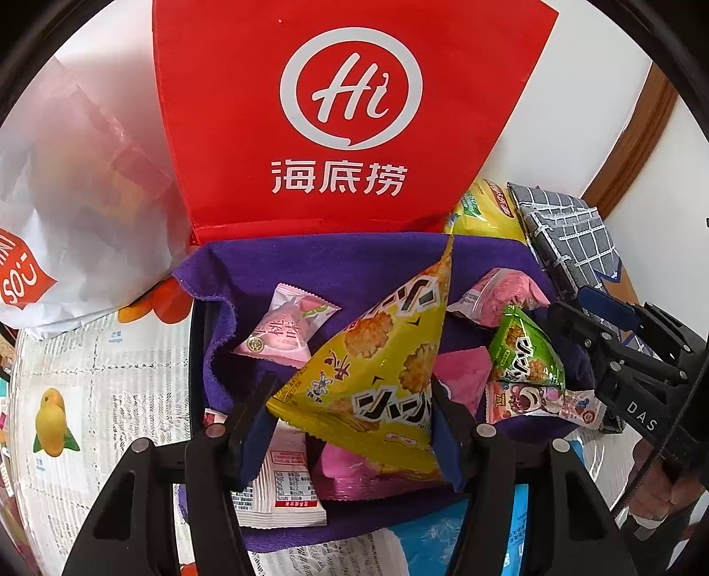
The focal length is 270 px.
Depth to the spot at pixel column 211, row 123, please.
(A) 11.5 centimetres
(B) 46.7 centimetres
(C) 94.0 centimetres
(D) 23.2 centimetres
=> A
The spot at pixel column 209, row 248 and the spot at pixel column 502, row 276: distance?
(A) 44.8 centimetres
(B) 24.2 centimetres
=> B
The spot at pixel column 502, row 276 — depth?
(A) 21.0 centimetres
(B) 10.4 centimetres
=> A
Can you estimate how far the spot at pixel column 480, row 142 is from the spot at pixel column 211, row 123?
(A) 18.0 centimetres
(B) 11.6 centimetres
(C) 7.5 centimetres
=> A
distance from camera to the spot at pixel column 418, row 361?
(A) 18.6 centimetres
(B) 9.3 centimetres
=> B
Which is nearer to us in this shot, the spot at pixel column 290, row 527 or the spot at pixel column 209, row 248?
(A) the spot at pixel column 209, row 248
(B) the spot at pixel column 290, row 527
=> B
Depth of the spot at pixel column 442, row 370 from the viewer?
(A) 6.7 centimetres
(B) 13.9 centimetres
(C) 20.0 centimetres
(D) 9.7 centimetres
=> B
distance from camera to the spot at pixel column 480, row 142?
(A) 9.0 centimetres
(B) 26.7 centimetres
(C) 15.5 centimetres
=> C
